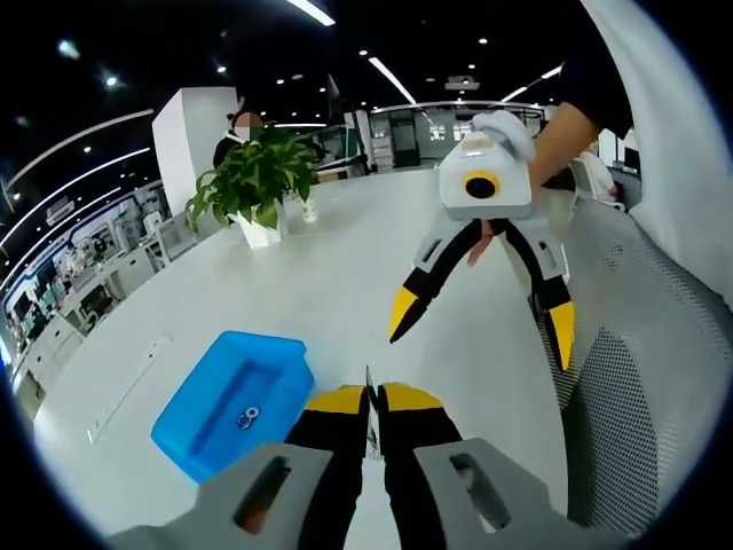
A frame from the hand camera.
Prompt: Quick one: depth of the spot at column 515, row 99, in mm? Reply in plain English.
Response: Looking through the camera, the spot at column 515, row 99 is about 4025 millimeters away.

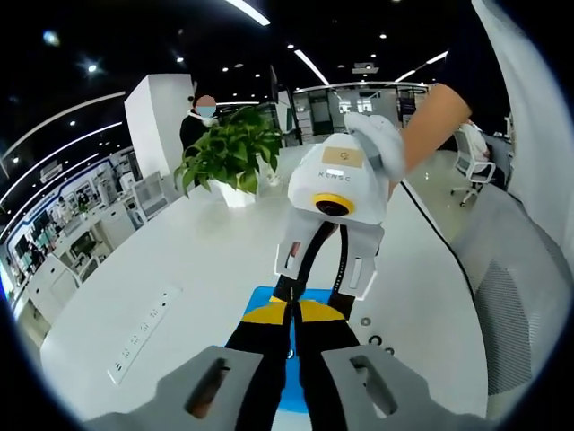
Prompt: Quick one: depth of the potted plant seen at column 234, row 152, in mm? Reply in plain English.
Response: Looking through the camera, the potted plant seen at column 234, row 152 is about 499 millimeters away.

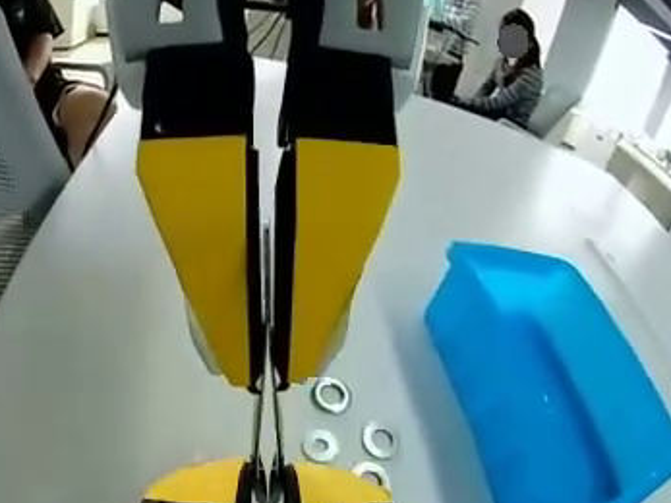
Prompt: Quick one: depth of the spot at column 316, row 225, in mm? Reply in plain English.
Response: Looking through the camera, the spot at column 316, row 225 is about 74 millimeters away.

